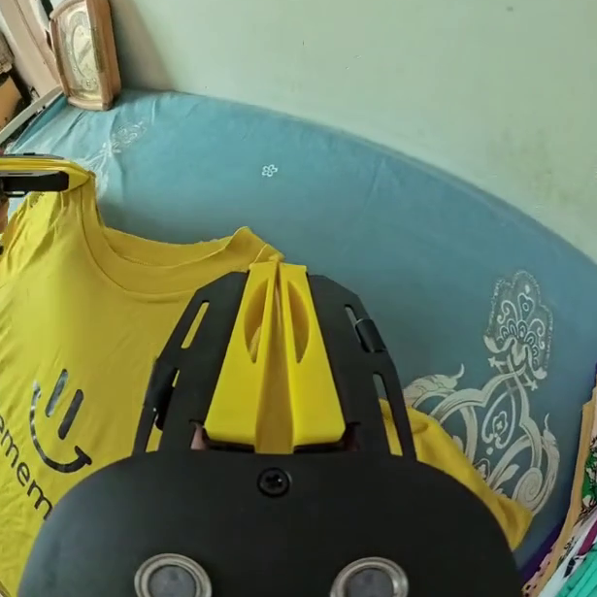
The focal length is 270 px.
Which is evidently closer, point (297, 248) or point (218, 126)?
point (297, 248)

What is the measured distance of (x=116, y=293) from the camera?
324 mm

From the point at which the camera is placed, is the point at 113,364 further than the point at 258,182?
No

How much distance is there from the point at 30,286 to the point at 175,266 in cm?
30.3

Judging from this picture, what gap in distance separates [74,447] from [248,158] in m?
0.510

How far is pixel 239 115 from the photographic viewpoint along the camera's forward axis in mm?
476

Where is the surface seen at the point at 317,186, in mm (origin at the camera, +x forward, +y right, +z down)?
(382, 31, -165)

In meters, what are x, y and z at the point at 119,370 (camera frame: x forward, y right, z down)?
(0.290, -0.221, 0.095)

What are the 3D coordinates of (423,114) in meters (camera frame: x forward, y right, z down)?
(0.346, 0.207, -0.285)

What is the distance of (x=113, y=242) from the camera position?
35.2cm

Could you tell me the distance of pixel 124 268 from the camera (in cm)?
33.5

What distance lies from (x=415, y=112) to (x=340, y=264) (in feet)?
0.945

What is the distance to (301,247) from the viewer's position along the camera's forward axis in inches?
13.61

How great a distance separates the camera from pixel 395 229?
0.349 m

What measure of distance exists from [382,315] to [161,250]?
0.306m

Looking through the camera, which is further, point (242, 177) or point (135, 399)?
point (242, 177)

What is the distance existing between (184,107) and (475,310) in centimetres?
71.9

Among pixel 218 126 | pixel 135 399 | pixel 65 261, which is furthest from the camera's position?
pixel 218 126

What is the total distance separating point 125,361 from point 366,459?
336 mm

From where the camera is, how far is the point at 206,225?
36.9cm

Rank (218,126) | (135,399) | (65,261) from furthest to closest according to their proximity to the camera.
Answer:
(218,126)
(65,261)
(135,399)

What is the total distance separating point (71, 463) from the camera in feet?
0.775

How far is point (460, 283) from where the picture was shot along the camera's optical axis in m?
0.317
